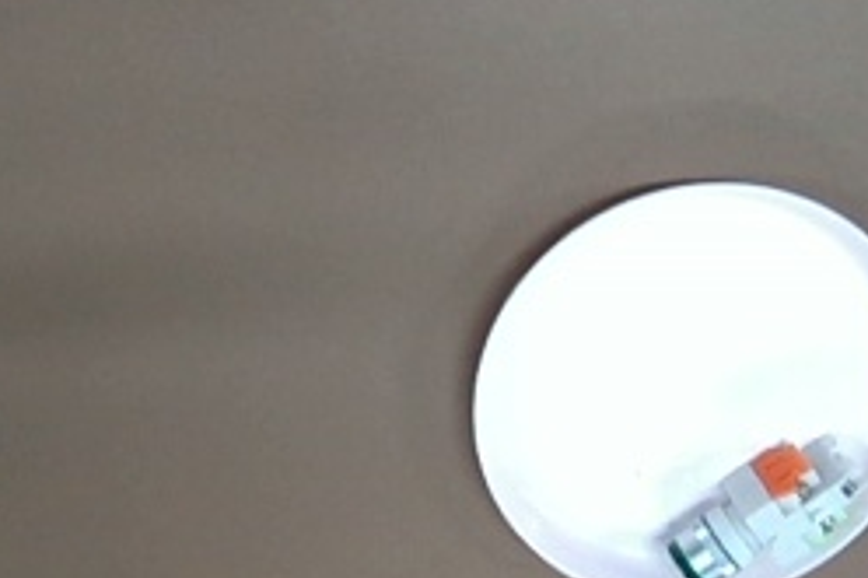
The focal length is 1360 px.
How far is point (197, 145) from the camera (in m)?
0.541
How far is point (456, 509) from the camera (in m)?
0.593
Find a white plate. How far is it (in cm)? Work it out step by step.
Position in the image: (705, 324)
Edges: (541, 556), (863, 234)
Size in the image = √((863 − 541)² + (556 − 234)²) = 455 px
Actual size ≈ 18.6 cm
Distance from the camera = focal length × actual size / size in the image = 1360 × 18.6 / 455 = 55.6 cm
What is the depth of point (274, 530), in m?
0.599
